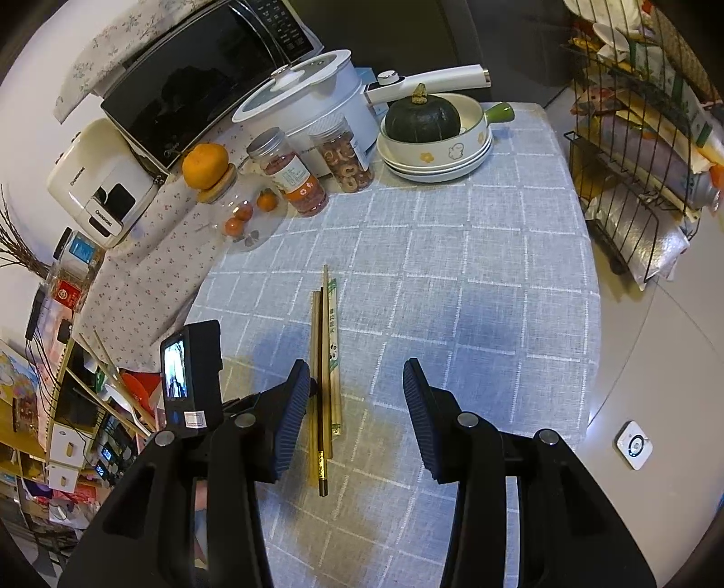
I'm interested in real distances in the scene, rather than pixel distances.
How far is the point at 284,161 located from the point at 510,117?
0.326 metres

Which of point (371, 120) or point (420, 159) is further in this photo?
point (371, 120)

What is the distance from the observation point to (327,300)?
34.2cm

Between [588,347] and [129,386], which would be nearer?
[588,347]

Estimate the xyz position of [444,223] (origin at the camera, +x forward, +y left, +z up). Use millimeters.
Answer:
(322, -108, 93)

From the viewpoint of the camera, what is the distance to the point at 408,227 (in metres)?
0.342

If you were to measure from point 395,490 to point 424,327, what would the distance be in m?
0.168

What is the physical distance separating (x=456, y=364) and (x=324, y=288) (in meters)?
0.185

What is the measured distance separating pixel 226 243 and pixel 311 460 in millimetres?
439

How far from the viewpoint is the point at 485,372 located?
0.771ft

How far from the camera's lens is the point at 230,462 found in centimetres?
6.0

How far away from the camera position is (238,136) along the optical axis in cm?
54.0

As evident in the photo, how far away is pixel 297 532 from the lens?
22.6cm

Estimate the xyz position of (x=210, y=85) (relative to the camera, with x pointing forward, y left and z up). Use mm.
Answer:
(393, 307, 448)

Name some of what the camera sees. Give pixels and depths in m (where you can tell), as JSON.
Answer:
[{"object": "wire rack", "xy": [634, 158]}, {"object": "green squash", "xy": [423, 118], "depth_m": 0.283}, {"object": "white pot", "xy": [312, 95], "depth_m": 0.317}]

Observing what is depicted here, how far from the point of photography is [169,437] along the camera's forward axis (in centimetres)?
6.7

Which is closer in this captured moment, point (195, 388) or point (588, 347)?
point (195, 388)

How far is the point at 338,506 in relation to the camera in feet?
0.748
